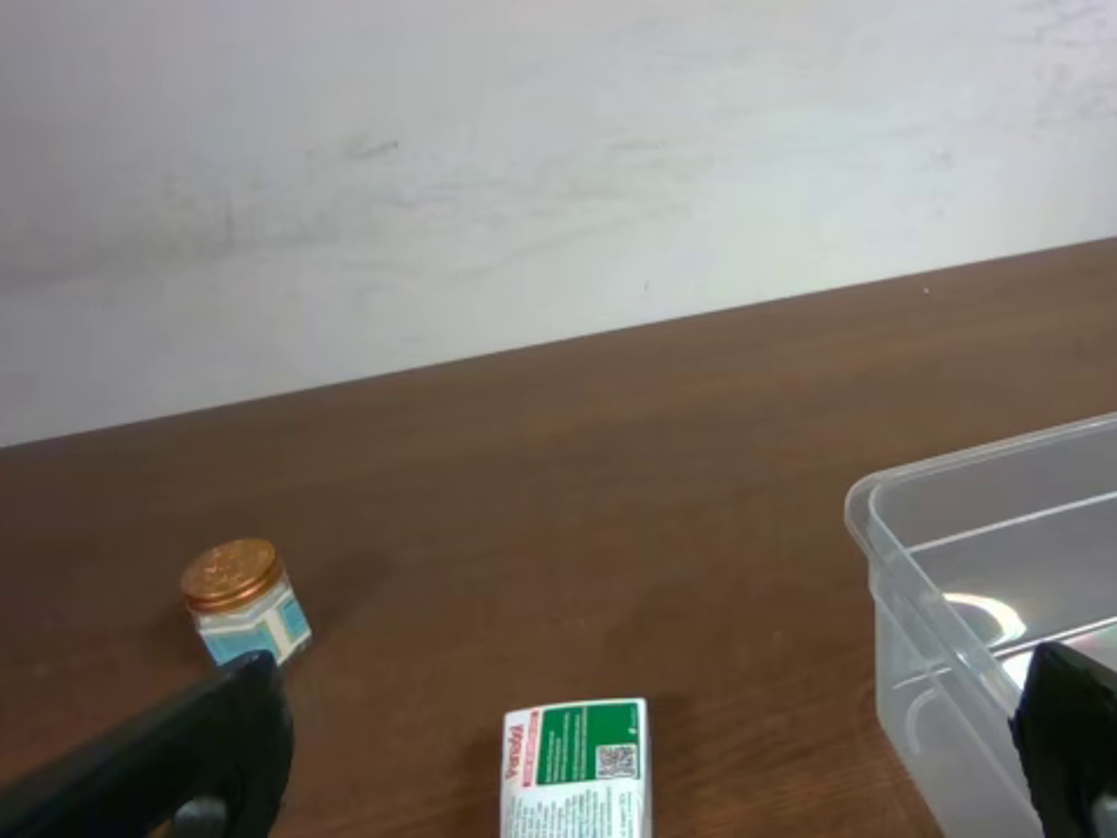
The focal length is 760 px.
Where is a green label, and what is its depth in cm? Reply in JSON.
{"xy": [589, 732], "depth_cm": 26.0}
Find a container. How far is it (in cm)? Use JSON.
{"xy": [236, 585], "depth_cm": 31.5}
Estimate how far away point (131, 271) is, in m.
0.54
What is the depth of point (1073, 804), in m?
0.08
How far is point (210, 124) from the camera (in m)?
0.51
